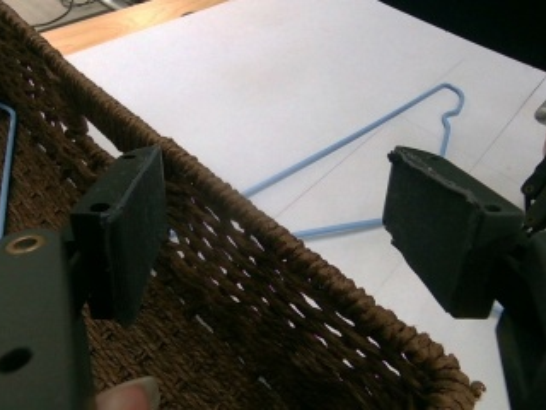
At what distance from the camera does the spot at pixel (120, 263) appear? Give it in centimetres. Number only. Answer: 7.8
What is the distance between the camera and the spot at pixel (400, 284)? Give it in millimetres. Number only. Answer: 269
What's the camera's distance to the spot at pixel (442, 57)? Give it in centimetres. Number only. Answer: 49.9
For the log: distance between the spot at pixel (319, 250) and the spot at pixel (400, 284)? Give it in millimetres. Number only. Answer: 61
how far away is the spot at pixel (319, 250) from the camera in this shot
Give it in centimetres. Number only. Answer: 27.6
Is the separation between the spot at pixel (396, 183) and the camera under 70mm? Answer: No
